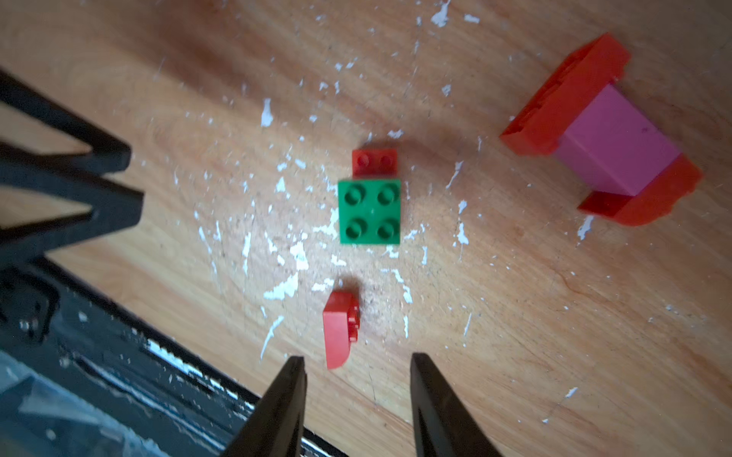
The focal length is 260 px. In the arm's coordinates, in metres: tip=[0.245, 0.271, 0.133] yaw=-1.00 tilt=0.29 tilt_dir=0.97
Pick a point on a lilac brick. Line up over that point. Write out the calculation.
Lilac brick: at (614, 148)
Where the gripper would land: (376, 257)
Offset right in the picture ~ 0.140 m
Offset up in the picture ~ 0.080 m
Picture right, in the arm's axes = (cos(yaw), sin(yaw)) = (cos(-1.00), sin(-1.00)) = (0.540, -0.841)
Picture up, in the arm's axes = (-sin(yaw), cos(yaw)) = (0.841, 0.540)
Move = offset right * picture right + offset up * picture up = 0.140 * (0.540, -0.841) + 0.080 * (0.841, 0.540) = (0.143, -0.075) m
Target = tip + move = (0.245, 0.271) + (0.143, -0.075) = (0.388, 0.196) m
Distance to move = sqrt(0.143**2 + (-0.075)**2) = 0.161 m
Lined up to begin with (within 0.02 m)? 0.161 >= 0.02, so no
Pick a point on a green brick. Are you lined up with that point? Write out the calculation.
Green brick: at (370, 206)
Where the gripper would land: (376, 257)
Offset right in the picture ~ -0.001 m
Offset up in the picture ~ 0.050 m
Picture right, in the arm's axes = (cos(yaw), sin(yaw)) = (cos(-1.00), sin(-1.00)) = (0.540, -0.841)
Picture up, in the arm's axes = (-sin(yaw), cos(yaw)) = (0.841, 0.540)
Move = offset right * picture right + offset up * picture up = -0.001 * (0.540, -0.841) + 0.050 * (0.841, 0.540) = (0.042, 0.028) m
Target = tip + move = (0.245, 0.271) + (0.042, 0.028) = (0.287, 0.299) m
Distance to move = sqrt(0.042**2 + 0.028**2) = 0.050 m
Lined up (within 0.02 m)? 0.050 >= 0.02, so no
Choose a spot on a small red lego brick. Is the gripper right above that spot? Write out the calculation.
Small red lego brick: at (341, 319)
Where the gripper would land: (376, 257)
Offset right in the picture ~ -0.024 m
Offset up in the picture ~ -0.038 m
Picture right, in the arm's axes = (cos(yaw), sin(yaw)) = (cos(-1.00), sin(-1.00)) = (0.540, -0.841)
Picture up, in the arm's axes = (-sin(yaw), cos(yaw)) = (0.841, 0.540)
Move = offset right * picture right + offset up * picture up = -0.024 * (0.540, -0.841) + (-0.038) * (0.841, 0.540) = (-0.045, 0.000) m
Target = tip + move = (0.245, 0.271) + (-0.045, 0.000) = (0.200, 0.271) m
Distance to move = sqrt((-0.045)**2 + 0.000**2) = 0.045 m
Lined up (within 0.02 m)? 0.045 >= 0.02, so no
